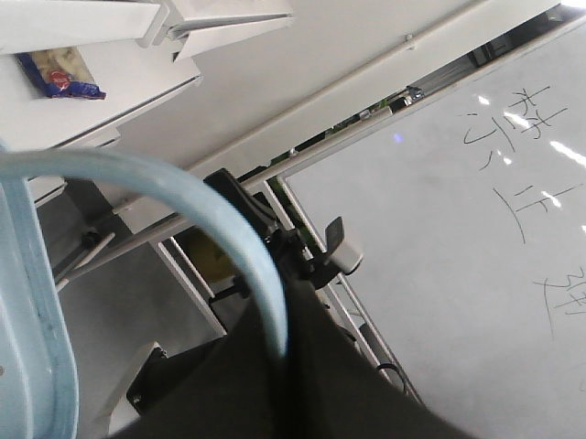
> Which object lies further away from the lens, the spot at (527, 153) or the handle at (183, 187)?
The spot at (527, 153) is deeper.
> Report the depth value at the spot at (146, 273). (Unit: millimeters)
It's about 1822 mm away.
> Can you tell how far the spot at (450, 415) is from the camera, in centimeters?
132.1 cm.
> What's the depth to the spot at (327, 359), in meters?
Depth: 0.079 m.
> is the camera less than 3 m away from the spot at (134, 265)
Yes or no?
Yes.
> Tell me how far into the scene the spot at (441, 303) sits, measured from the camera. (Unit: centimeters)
120.2 cm, roughly.
